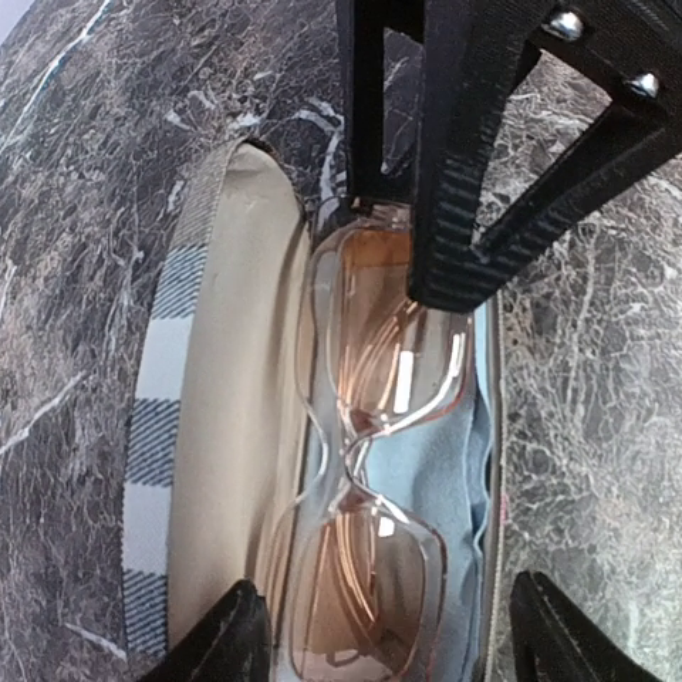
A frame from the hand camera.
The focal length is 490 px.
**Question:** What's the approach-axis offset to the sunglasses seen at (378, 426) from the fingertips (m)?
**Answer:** 0.042 m

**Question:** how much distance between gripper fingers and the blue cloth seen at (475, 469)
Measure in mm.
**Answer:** 42 mm

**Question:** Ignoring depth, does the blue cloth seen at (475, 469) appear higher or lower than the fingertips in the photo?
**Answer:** higher

